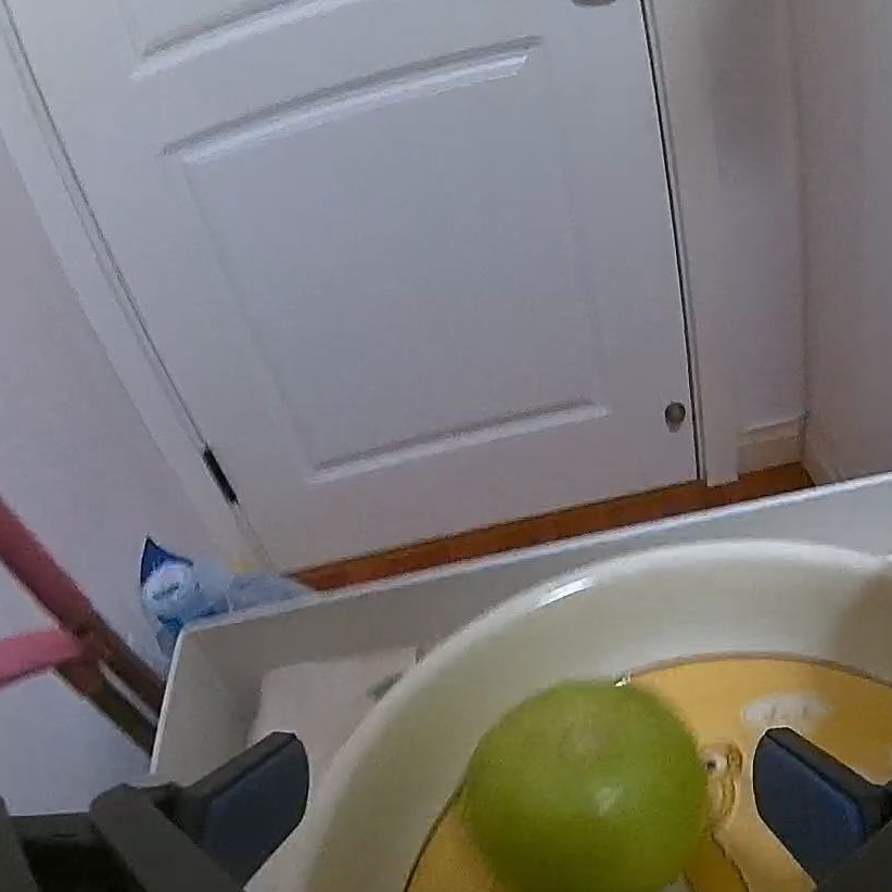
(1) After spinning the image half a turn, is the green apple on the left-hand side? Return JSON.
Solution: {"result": "yes"}
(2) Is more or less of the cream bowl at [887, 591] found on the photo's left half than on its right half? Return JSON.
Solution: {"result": "less"}
